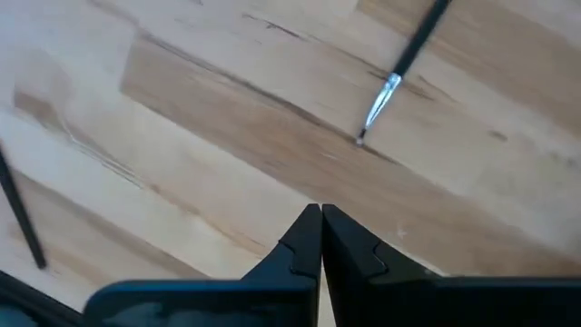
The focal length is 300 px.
The distance separating the short brush @ (398, 74) from the fingertips is 3.4 inches.
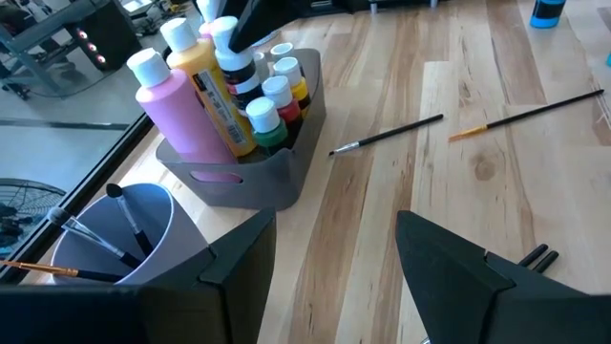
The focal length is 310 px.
The distance separating the purple cup @ (120, 238) from the fingertips is 7.0 inches.
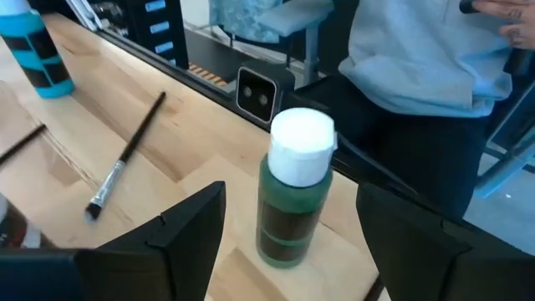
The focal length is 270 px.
The distance separating the white cap @ (302, 149) from the fingertips is 0.9 inches.
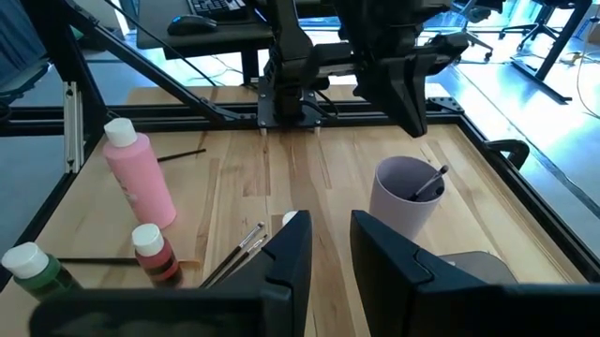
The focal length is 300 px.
The distance separating the brush @ (430, 183) from the fingertips is 10.5 inches.
